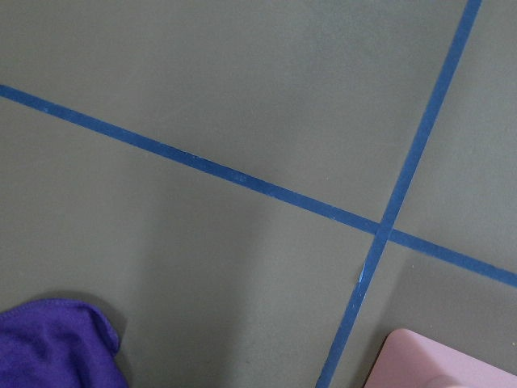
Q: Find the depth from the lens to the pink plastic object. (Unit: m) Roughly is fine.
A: 0.25 metres.
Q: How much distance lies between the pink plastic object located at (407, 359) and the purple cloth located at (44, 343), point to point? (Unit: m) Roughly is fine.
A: 0.28 metres.
